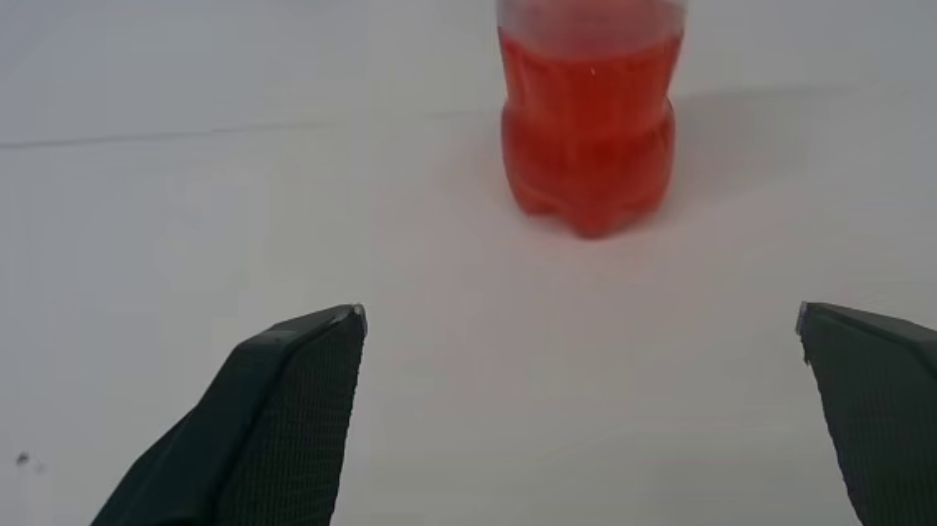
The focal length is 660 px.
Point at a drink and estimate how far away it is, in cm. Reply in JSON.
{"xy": [590, 50], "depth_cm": 18.8}
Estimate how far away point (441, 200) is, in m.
0.257
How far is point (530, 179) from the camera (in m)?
0.223
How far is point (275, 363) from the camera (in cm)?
7.3
